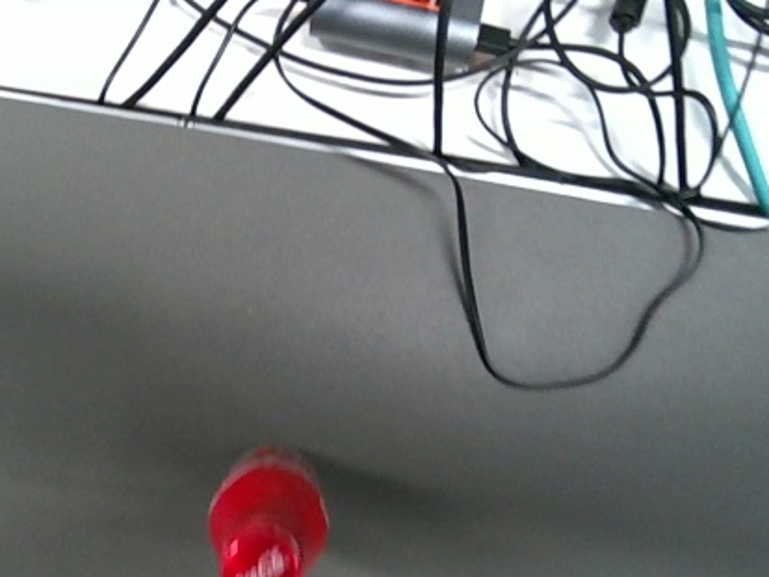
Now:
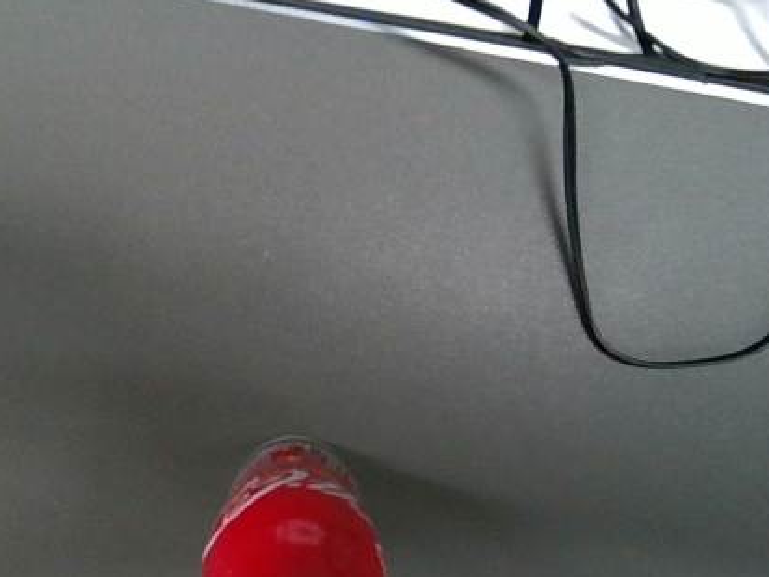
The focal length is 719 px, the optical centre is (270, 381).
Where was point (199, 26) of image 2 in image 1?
[200, 149]
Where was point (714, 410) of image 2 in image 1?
[579, 419]
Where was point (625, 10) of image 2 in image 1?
[502, 136]
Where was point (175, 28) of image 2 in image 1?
[182, 151]
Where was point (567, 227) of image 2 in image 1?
[465, 288]
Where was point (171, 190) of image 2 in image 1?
[181, 266]
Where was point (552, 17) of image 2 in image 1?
[453, 140]
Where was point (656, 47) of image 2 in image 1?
[528, 161]
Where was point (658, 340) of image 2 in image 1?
[536, 369]
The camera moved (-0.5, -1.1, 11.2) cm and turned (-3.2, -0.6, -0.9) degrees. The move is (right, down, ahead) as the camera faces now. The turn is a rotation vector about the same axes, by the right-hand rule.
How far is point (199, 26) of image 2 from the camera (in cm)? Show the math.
Same point in image 1: (200, 149)
Lens distortion: small
With the camera's turn undone = (200, 149) rotated by (3.2, 0.6, 0.9) degrees = (210, 103)
Shift in y = 103 - 26 = 77 px
Pixels from centre = 103 - 381 = -278 px
Depth = (focal length * move down - pixels from centre * move ahead) / shift = (719 * (-1.1) - (-278) * 11.2) / 77 = (-790.9 - (-3113.6)) / 77 = 2322.7 / 77 = 30.2 cm
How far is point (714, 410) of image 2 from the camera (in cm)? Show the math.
Same point in image 1: (579, 419)
Lens distortion: small
With the camera's turn undone = (579, 419) rotated by (3.2, 0.6, 0.9) degrees = (587, 384)
Shift in x = 587 - 714 = -127 px
Pixels from centre = 587 - 270 = 317 px
Depth = (focal length * move right - pixels from centre * move ahead) / shift = (719 * (-0.5) - 317 * 11.2) / (-127) = (-359.5 - 3550.4) / (-127) = -3909.9 / (-127) = 30.8 cm
